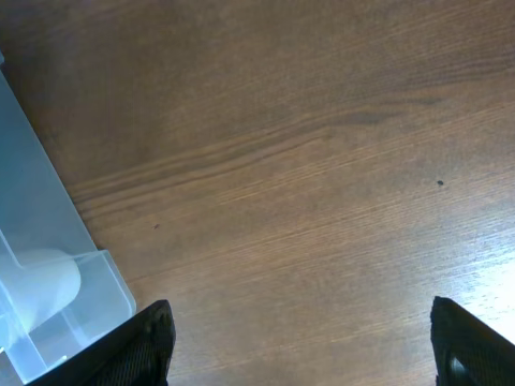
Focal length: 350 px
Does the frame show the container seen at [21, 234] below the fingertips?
no
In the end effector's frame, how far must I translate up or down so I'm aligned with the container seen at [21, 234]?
down 4.3 inches
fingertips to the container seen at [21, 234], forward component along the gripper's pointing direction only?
about 8.6 inches
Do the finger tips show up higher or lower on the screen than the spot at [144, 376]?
higher
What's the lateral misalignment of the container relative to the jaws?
left 10.7 inches
